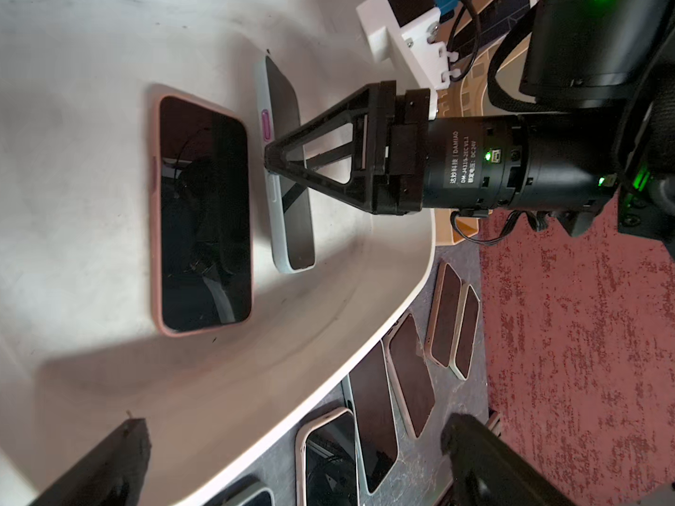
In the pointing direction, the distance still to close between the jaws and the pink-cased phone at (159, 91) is 7 inches.
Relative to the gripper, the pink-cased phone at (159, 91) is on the left.
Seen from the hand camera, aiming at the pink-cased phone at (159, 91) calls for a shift up.
